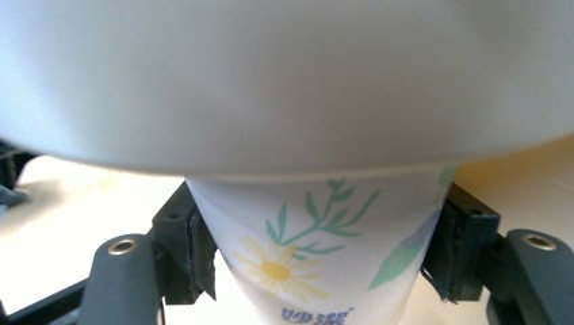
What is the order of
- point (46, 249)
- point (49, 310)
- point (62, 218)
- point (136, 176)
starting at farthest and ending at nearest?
1. point (136, 176)
2. point (62, 218)
3. point (46, 249)
4. point (49, 310)

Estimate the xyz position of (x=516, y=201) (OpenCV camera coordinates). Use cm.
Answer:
(21.7, 3.7, 27.6)

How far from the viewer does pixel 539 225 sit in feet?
0.816

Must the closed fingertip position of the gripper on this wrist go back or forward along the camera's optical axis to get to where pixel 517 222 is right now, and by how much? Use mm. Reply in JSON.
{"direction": "forward", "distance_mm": 139}

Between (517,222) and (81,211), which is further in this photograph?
(81,211)

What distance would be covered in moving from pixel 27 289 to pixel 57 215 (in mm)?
86

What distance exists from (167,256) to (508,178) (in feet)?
1.165

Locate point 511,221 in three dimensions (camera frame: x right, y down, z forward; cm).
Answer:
(19.5, 5.2, 25.4)

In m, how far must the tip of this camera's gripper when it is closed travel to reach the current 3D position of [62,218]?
0.277

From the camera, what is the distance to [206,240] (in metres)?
0.078

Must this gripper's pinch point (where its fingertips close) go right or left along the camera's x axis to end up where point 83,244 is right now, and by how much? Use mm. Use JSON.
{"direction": "left", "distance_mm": 180}

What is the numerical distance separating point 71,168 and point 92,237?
148mm

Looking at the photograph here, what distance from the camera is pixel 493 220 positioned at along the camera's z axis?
0.224ft

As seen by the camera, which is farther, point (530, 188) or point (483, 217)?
point (530, 188)

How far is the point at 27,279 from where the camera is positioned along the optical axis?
21.8 centimetres

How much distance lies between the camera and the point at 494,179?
0.308 m

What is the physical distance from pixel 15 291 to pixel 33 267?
0.071 feet

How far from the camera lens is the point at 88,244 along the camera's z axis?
24.6cm

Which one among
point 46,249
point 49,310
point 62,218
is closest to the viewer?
point 49,310

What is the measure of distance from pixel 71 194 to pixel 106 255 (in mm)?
312

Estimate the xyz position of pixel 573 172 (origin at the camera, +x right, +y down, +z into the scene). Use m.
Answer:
(0.307, 0.011, 0.314)

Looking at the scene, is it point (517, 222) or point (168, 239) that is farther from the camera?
point (517, 222)

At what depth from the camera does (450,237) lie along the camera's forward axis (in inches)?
2.91

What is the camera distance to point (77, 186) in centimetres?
32.1

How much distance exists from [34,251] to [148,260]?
26.0 centimetres

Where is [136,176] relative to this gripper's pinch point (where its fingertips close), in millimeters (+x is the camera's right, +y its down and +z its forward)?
(-180, 10, 221)

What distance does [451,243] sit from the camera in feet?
0.240
